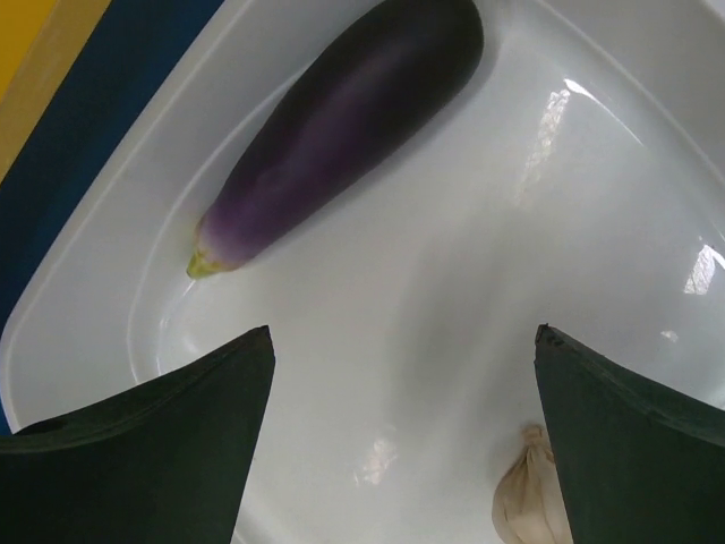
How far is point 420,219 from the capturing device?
0.801ft

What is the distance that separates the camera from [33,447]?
0.064 meters

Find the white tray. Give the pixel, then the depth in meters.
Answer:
[722,102], 0.150 meters

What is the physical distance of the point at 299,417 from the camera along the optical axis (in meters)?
0.292

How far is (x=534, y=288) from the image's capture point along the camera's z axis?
226 mm

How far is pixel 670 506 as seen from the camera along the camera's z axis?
2.75 inches

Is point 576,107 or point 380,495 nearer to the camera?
point 576,107

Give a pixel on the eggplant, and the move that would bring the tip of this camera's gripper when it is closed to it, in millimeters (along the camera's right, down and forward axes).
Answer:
[338,126], offset (-23, -82, 61)

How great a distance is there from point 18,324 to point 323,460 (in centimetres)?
16.9

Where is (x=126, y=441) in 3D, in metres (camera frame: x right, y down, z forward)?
(-0.035, 0.025, 0.077)

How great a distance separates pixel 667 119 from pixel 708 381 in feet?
0.371

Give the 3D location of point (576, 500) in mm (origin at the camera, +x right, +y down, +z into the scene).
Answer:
(51, 54, 111)

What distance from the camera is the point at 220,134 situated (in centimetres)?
22.7

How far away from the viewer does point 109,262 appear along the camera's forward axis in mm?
251

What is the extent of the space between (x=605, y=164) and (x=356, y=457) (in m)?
0.202

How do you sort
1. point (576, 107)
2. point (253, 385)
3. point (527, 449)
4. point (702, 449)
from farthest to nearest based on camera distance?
point (527, 449) > point (576, 107) > point (253, 385) > point (702, 449)

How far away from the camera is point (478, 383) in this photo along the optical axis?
244mm

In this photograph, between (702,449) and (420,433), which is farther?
(420,433)

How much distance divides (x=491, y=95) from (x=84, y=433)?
206 millimetres
